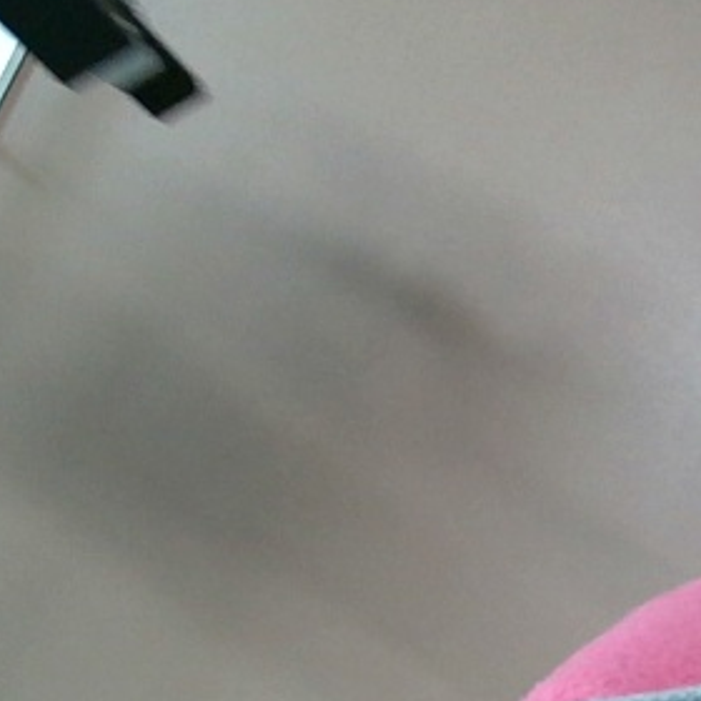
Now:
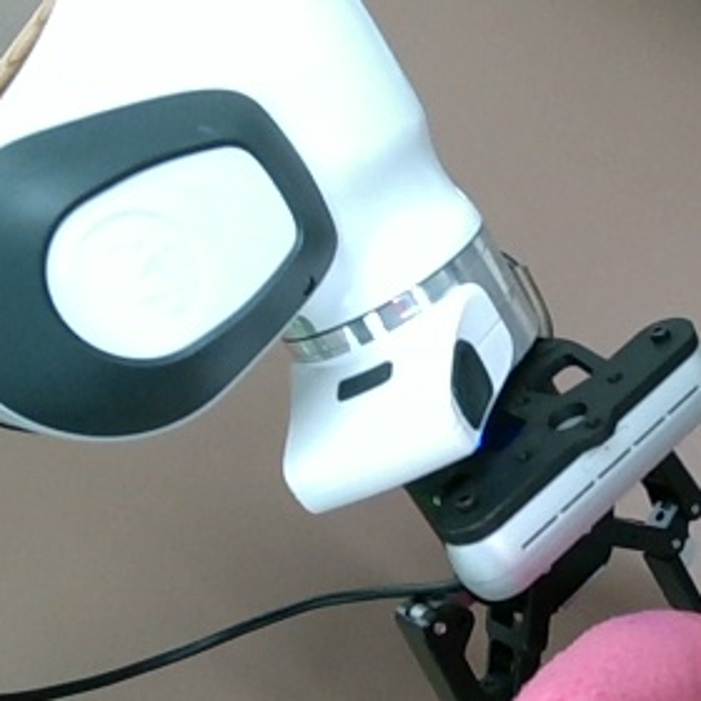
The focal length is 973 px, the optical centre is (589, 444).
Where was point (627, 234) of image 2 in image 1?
[529, 65]
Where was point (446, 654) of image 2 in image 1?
moved
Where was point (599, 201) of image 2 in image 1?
[495, 31]
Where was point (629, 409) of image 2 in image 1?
moved
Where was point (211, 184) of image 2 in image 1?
moved
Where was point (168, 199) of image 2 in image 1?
moved
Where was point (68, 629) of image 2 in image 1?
out of view
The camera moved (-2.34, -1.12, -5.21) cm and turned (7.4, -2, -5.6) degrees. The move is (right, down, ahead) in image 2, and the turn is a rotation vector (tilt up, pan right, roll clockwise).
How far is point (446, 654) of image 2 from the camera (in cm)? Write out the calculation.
Same point in image 1: it moved, so can't triangulate
Depth by eye ≈ 40.7 cm
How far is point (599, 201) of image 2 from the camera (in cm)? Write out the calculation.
Same point in image 1: (495, 31)
Lens distortion: small
With the camera's turn undone = (495, 31) rotated by (-7.4, 2, 5.6) degrees = (565, 168)
Disparity in x = 565 - 599 = -34 px
Pixels from centre = 565 - 589 = -24 px
Depth = (focal length · move right - pixels from centre · move ahead) / disparity = (973 · (-2.34) - (-24) · (-5.21)) / (-34) = (-2276.82 - 125.04) / (-34) = -2401.86 / (-34) = 70.6 cm
